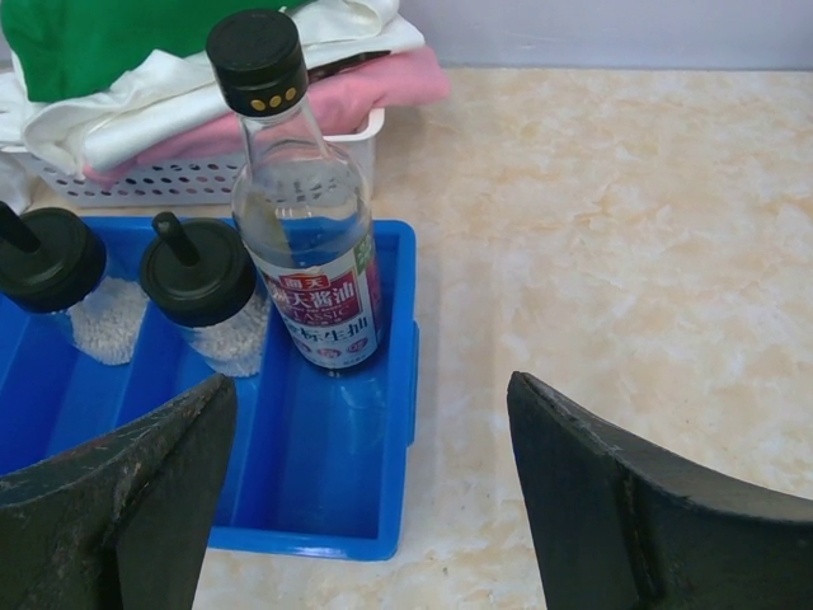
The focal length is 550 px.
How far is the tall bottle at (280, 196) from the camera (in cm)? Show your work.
Actual size ≈ 5.9 cm
Edges: (234, 217), (353, 163)
Size in the image = sqrt((353 - 234)^2 + (217 - 163)^2) = 131 px
Depth = focal length * actual size / size in the image = 550 * 5.9 / 131 = 24.8 cm
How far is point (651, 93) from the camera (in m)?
0.502
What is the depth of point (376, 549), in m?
0.263
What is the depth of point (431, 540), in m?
0.342
